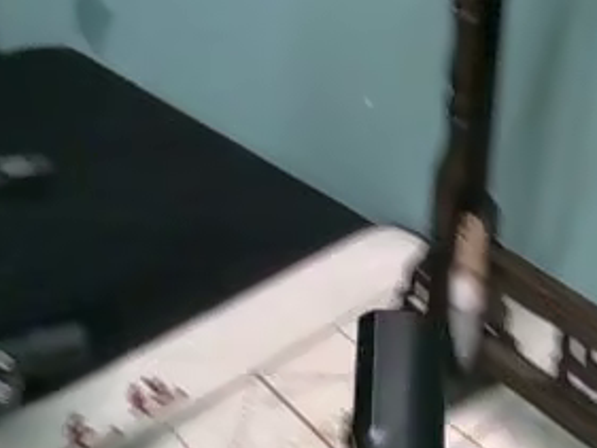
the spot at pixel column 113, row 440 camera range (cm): 35.9
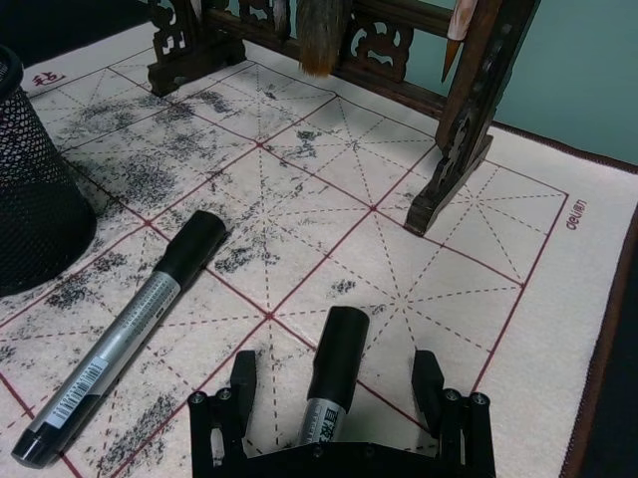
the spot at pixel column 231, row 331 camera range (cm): 19.4
